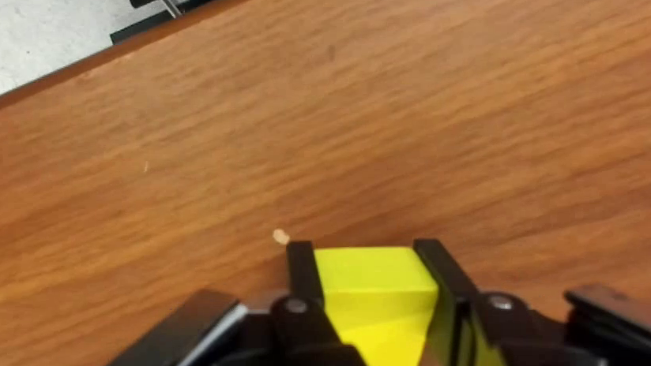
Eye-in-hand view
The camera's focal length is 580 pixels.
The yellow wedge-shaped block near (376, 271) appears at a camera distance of 161 millimetres.
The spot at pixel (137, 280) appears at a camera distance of 193 millimetres.
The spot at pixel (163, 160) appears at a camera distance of 191 millimetres.
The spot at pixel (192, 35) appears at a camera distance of 188 millimetres.
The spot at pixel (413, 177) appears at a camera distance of 195 millimetres.
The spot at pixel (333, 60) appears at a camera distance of 190 millimetres.
